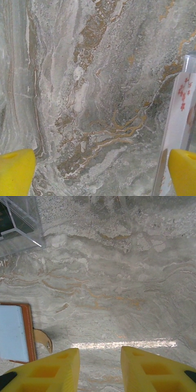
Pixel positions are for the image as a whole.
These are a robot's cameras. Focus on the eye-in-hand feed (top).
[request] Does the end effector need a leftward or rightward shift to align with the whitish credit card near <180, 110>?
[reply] right
